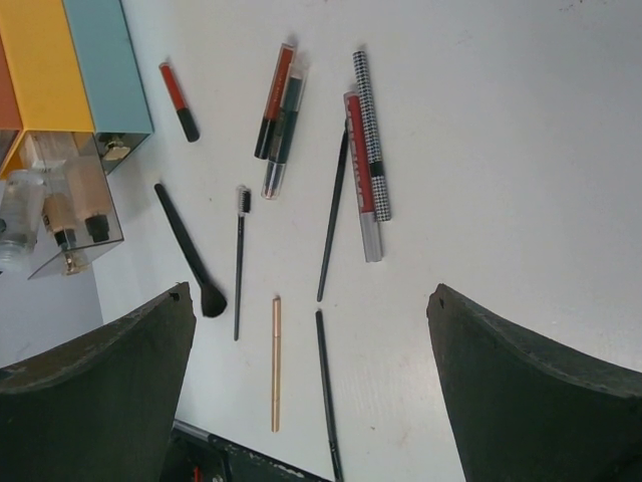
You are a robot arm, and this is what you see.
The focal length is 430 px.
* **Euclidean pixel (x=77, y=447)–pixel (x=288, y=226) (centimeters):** 34.0
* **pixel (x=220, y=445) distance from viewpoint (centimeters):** 55.3
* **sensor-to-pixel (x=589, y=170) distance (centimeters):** 24.2
